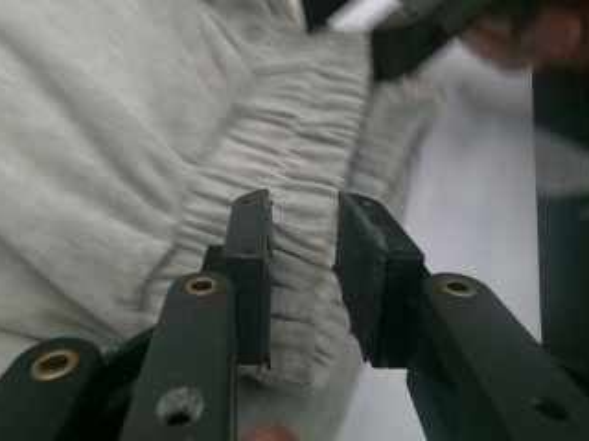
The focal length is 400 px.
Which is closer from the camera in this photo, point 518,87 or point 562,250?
point 562,250

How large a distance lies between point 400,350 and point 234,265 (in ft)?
0.117

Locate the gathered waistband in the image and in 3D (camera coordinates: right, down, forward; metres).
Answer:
[278,173], at (-0.006, -0.018, 0.150)

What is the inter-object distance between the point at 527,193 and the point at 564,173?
3.7 cm

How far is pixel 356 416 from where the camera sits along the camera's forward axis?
0.124 m

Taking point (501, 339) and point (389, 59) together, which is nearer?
point (501, 339)

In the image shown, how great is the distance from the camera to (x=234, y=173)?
14.8 cm

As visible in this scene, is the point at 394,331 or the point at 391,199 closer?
the point at 394,331

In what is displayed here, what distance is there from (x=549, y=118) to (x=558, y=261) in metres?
0.115

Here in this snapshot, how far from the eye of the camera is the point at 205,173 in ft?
0.486

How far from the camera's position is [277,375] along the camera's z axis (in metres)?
0.103

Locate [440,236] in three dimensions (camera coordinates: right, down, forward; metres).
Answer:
(0.062, 0.007, 0.176)

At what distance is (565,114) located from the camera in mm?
265

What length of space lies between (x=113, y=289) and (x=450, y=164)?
170 millimetres

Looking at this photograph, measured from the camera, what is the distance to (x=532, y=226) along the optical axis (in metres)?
0.196

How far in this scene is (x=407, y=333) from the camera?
0.077 meters

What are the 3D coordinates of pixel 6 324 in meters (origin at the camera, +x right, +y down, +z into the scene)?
(-0.070, 0.025, 0.091)

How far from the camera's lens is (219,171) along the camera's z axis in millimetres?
149
